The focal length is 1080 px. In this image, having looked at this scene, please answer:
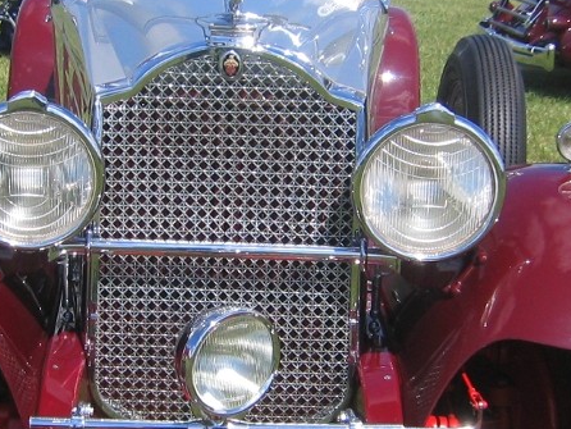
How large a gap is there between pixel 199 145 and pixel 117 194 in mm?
214

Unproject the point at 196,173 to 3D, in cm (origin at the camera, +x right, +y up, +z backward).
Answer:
(-20, 9, -240)

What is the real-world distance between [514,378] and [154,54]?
1.28 metres

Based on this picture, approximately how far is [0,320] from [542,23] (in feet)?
22.9

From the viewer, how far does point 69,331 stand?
102 inches

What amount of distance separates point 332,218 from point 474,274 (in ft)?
1.27

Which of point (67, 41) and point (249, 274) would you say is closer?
point (249, 274)

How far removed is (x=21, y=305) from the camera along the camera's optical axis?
2596 mm

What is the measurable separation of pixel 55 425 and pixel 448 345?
2.99ft

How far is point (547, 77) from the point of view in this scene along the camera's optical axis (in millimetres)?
9788

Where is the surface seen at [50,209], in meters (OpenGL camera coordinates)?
(-0.51, 0.01, -2.30)

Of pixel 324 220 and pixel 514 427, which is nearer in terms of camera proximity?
pixel 324 220

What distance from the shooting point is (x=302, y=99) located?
7.79 feet

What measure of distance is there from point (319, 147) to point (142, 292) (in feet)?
1.70

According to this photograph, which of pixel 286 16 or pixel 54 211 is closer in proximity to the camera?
pixel 54 211

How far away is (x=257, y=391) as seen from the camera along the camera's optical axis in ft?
7.53

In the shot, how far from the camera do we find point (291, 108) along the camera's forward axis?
2373 mm

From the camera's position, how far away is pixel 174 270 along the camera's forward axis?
2.45 meters

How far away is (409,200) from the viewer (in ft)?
7.70

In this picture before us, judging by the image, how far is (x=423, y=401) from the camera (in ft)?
8.38

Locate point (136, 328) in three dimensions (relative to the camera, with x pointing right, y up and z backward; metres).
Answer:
(-0.34, -0.26, -2.48)
